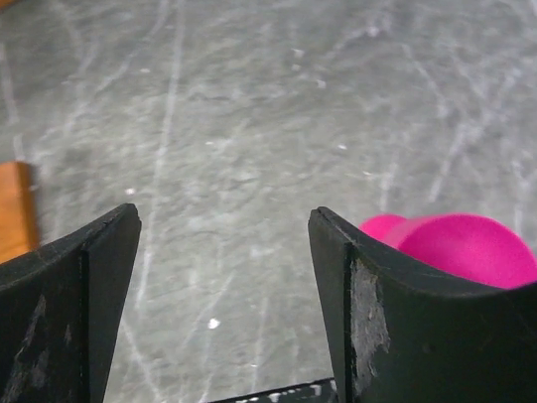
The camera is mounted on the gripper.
**Please find the distance between the pink bowl at x=472, y=247 and the gripper's fingertips. [meters] A rough figure will do. Number only.**
0.16

